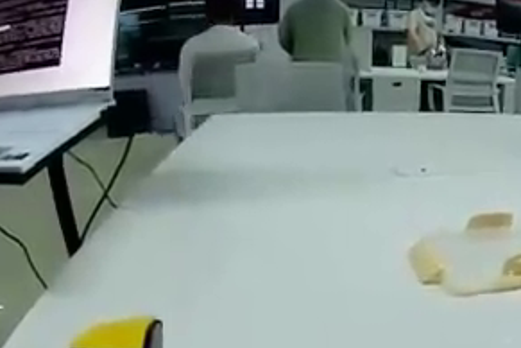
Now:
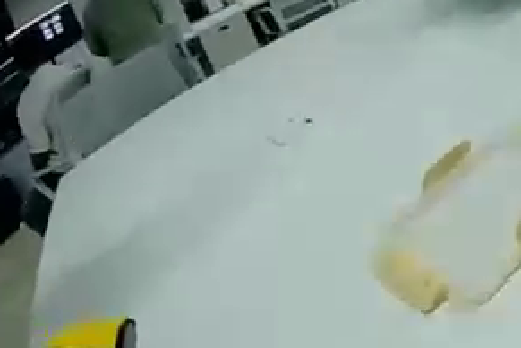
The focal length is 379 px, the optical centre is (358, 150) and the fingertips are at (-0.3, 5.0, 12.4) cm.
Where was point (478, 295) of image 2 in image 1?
[462, 289]
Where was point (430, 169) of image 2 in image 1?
[475, 217]
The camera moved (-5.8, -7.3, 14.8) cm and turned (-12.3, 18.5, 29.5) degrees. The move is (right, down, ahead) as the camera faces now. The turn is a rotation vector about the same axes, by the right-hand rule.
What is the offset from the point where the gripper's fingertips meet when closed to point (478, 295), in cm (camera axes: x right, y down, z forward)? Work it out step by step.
In image 1: (462, 289)
Lens distortion: noticeable, but triangulation still works here
Corrected for the turn = (462, 289) rotated by (12.3, -18.5, -29.5) degrees = (370, 168)
Disparity in y = 168 - 295 = -127 px
Pixels from centre = 168 - 150 = 18 px
Depth = (focal length × move down - pixels from centre × move ahead) / disparity = (379 × (-7.3) - 18 × 14.8) / (-127) = (-2766.7 - 266.4) / (-127) = -3033.1 / (-127) = 23.9 cm
Right of the camera ≈ 8.3 cm
Down from the camera ≈ 10.0 cm
From the fingertips = (right, down, depth) - fingertips = (8.3, 10.0, 23.9) - (-0.3, 5.0, 12.4) = (8.6, 5.0, 11.5) cm
If I closed now, would that point be between the fingertips? no
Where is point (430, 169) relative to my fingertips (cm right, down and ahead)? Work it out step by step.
In image 1: (475, 217)
Lens distortion: too large to triangulate
Depth by eye ≈ 30.8 cm
Right of the camera = (x - centre x) × depth / focal length = (430 - 358) × 30.8 / 379 = 5.9 cm
Down from the camera = (y - centre y) × depth / focal length = (169 - 150) × 30.8 / 379 = 1.5 cm
From the fingertips = (right, down, depth) - fingertips = (5.9, 1.5, 30.8) - (-0.3, 5.0, 12.4) = (6.2, -3.5, 18.4) cm
If I closed now, would that point be between the fingertips? no
